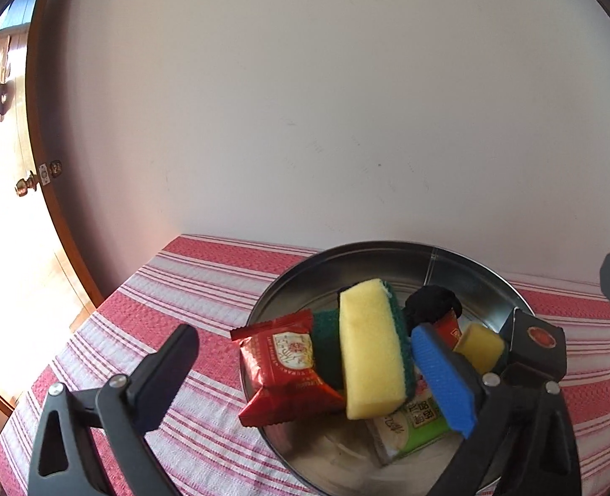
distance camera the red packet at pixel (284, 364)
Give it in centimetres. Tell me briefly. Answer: Looking through the camera, the red packet at pixel (284, 364) is about 13 centimeters away.
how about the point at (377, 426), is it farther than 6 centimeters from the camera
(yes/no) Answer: Yes
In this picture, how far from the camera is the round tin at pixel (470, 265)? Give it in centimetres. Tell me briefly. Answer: Looking through the camera, the round tin at pixel (470, 265) is about 24 centimeters away.
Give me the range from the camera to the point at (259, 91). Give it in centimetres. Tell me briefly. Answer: The distance between the lens and the point at (259, 91) is 29 centimeters.
